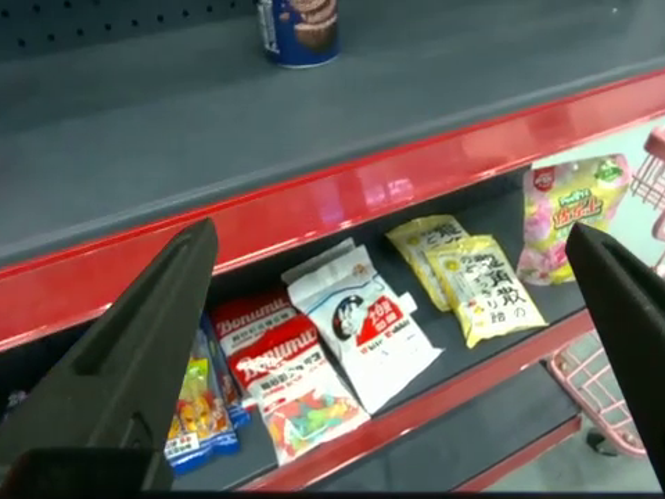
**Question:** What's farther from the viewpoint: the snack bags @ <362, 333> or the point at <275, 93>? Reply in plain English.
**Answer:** Out of the snack bags @ <362, 333> and the point at <275, 93>, the one further from the camera is the snack bags @ <362, 333>.

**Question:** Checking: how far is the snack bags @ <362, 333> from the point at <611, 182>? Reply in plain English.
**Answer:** The vector from the snack bags @ <362, 333> to the point at <611, 182> has a length of 42.8 cm.

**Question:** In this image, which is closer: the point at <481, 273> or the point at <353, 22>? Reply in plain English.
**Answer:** Of the point at <481, 273> and the point at <353, 22>, the one in front from the camera's view is the point at <353, 22>.

